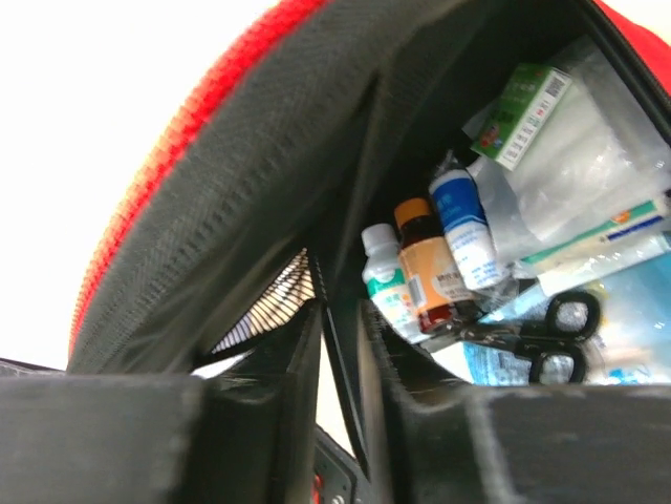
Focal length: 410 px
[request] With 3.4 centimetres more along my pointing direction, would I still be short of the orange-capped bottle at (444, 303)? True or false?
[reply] true
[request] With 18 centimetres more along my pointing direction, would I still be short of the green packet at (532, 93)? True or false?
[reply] false
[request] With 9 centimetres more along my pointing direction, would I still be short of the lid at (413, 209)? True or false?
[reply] true
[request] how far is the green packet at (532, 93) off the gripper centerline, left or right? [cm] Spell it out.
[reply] ten centimetres to the right
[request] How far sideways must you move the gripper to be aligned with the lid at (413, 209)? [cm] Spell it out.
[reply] five centimetres to the right
